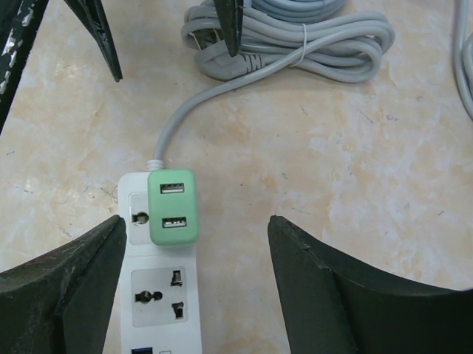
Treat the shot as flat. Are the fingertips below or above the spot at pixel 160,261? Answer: The fingertips appear above the spot at pixel 160,261 in the shot.
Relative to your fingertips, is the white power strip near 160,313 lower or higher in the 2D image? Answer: The white power strip near 160,313 is lower in the 2D image.
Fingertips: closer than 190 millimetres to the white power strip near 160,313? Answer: Yes.
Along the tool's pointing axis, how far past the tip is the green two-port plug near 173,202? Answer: Something like 17 millimetres.
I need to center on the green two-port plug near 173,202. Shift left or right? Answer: The green two-port plug near 173,202? left.
